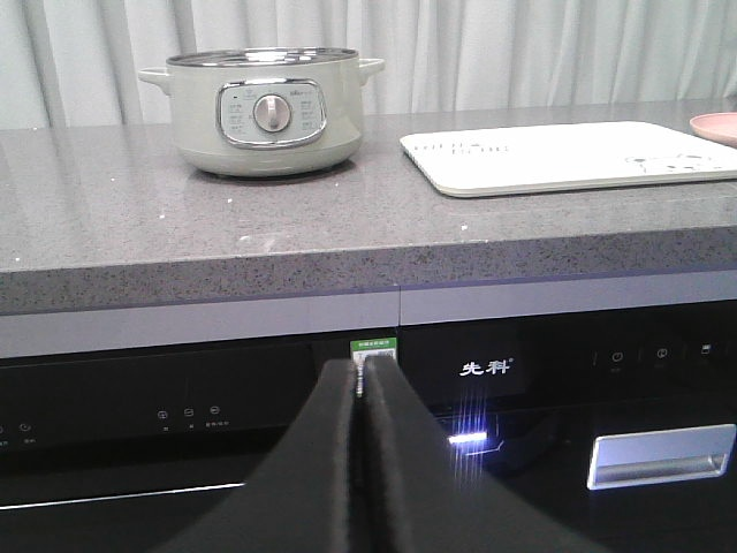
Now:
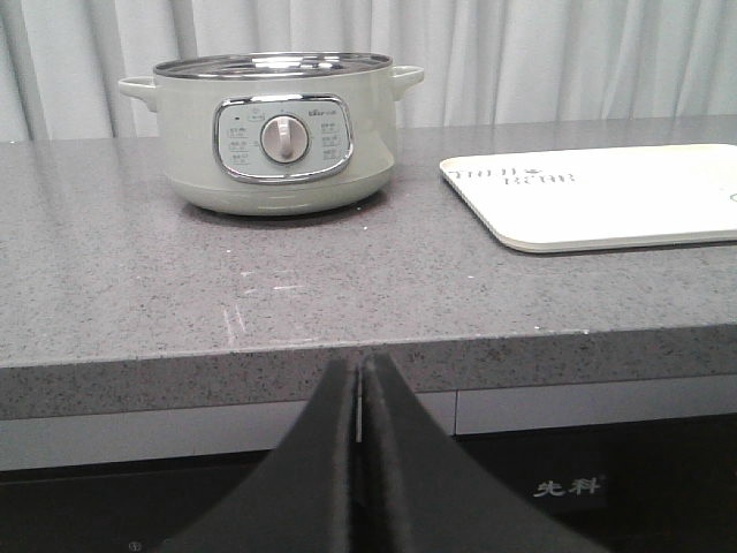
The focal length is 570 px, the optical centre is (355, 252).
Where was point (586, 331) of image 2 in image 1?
[486, 240]
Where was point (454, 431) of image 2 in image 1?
[399, 322]
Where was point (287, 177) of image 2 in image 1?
[274, 144]
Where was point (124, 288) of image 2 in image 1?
[152, 223]
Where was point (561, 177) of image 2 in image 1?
[497, 149]
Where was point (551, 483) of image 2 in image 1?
[472, 364]
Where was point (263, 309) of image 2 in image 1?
[257, 233]
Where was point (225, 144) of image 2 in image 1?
[225, 118]
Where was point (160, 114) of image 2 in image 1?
[172, 96]
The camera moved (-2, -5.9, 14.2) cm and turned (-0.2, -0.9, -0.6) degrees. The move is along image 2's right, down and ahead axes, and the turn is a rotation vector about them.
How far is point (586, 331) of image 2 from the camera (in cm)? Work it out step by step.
Same point in image 1: (486, 240)
Lens distortion: small
Corrected for the turn = (486, 240) rotated by (0.2, 0.9, 0.6) degrees = (496, 239)
Shift in y = 239 - 331 = -92 px
Pixels from centre = 239 - 252 = -13 px
Depth = (focal length * move down - pixels from centre * move ahead) / shift = (570 * (-5.9) - (-13) * 14.2) / (-92) = (-3363 - (-184.6)) / (-92) = -3178.4 / (-92) = 34.5 cm
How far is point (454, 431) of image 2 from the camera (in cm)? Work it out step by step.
Same point in image 1: (399, 322)
Lens distortion: small
Corrected for the turn = (399, 322) rotated by (0.2, 0.9, 0.6) degrees = (407, 321)
Shift in y = 321 - 431 = -110 px
Pixels from centre = 321 - 252 = 69 px
Depth = (focal length * move down - pixels from centre * move ahead) / shift = (570 * (-5.9) - 69 * 14.2) / (-110) = (-3363 - 979.8) / (-110) = -4342.8 / (-110) = 39.5 cm
